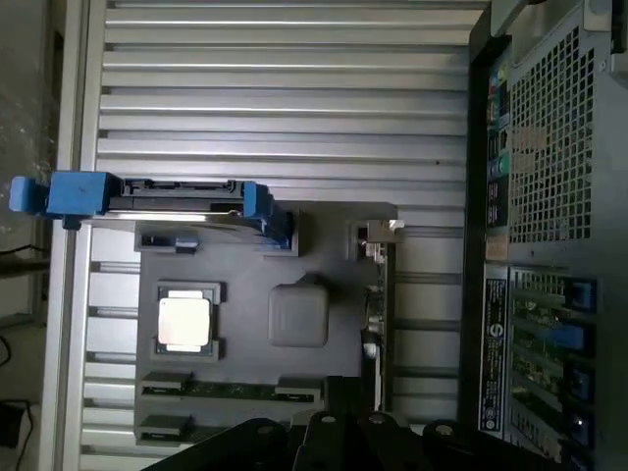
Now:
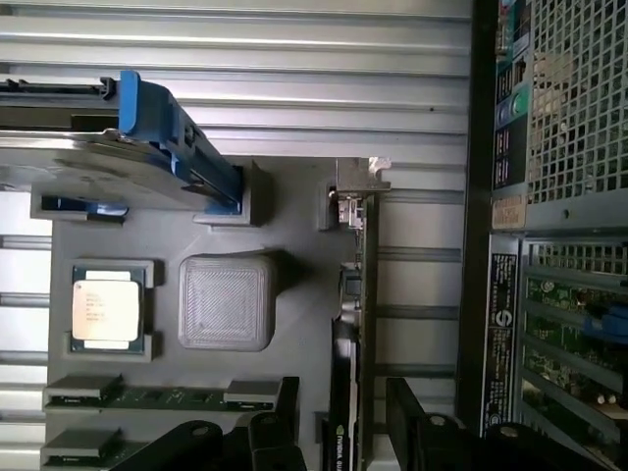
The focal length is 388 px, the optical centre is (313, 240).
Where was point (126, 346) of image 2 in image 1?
[198, 350]
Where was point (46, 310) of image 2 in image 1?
[134, 321]
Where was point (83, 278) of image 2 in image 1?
[166, 296]
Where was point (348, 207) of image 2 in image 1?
[373, 246]
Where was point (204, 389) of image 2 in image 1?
[258, 384]
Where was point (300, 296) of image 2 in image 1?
[336, 311]
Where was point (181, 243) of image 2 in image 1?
[240, 270]
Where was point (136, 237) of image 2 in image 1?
[205, 265]
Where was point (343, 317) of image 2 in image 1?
[370, 327]
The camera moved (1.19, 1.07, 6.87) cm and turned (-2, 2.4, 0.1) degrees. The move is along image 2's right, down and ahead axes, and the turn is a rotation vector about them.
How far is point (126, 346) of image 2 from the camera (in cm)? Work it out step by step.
In image 1: (198, 350)
Lens distortion: small
Corrected for the turn = (198, 350) rotated by (2, -2.4, -0.1) degrees = (181, 337)
Shift in x = 181 − 126 = 55 px
Pixels from centre = 181 − 313 = -132 px
Depth = (focal length × move right − pixels from centre × move ahead) / shift = (388 × 1.19 − (-132) × 6.87) / 55 = (461.72 − (-906.84)) / 55 = 1368.56 / 55 = 24.9 cm
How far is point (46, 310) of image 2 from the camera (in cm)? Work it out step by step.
In image 1: (134, 321)
Lens distortion: small
Corrected for the turn = (134, 321) rotated by (2, -2.4, -0.1) degrees = (115, 309)
Shift in x = 115 − 46 = 69 px
Pixels from centre = 115 − 313 = -198 px
Depth = (focal length × move right − pixels from centre × move ahead) / shift = (388 × 1.19 − (-198) × 6.87) / 69 = (461.72 − (-1360.26)) / 69 = 1821.98 / 69 = 26.4 cm
